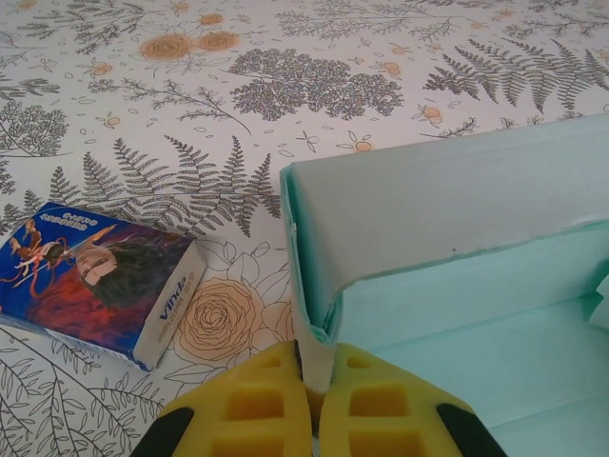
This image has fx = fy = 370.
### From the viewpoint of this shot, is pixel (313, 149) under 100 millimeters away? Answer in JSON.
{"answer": false}

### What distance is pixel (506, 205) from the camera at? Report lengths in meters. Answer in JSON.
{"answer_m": 0.081}

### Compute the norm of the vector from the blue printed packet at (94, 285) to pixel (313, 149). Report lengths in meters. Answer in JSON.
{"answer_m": 0.142}

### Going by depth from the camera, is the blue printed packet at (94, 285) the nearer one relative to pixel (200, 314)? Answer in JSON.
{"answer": true}

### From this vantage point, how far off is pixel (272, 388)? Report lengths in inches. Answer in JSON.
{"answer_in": 2.8}

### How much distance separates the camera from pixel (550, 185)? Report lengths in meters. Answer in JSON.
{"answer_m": 0.085}

